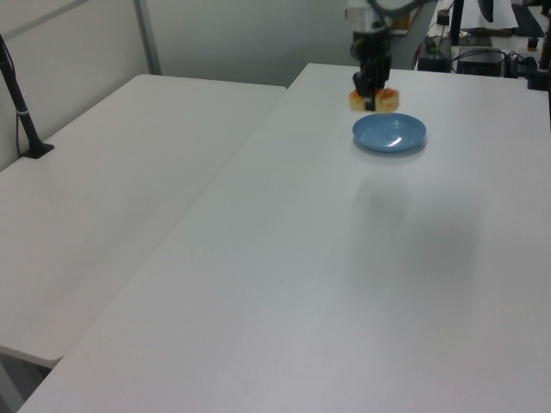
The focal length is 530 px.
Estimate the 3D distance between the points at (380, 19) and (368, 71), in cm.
11.0
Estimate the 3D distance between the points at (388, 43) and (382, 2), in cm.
18.3
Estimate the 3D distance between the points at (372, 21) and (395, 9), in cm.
12.6
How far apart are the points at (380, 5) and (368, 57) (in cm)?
17.1
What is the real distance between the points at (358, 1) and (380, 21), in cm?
5.9
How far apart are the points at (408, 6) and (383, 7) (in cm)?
4.2
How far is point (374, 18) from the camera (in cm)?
102.5
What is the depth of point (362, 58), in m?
1.09
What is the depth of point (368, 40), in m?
1.06
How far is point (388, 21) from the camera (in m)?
1.04
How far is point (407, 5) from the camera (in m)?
0.90
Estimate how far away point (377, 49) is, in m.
1.07
